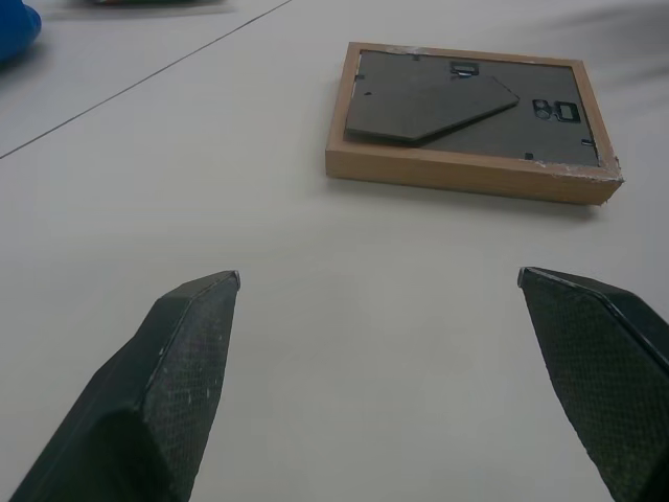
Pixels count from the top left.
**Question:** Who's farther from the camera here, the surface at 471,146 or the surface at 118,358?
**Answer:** the surface at 471,146

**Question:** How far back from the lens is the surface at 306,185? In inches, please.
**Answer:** 9.3 in

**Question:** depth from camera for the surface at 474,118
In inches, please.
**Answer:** 9.4 in

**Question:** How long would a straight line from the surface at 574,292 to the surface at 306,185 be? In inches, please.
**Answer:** 6.9 in

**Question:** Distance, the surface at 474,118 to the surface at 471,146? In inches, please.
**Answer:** 0.9 in

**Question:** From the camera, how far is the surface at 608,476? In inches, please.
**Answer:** 2.7 in

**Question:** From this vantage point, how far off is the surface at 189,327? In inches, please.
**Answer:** 2.8 in

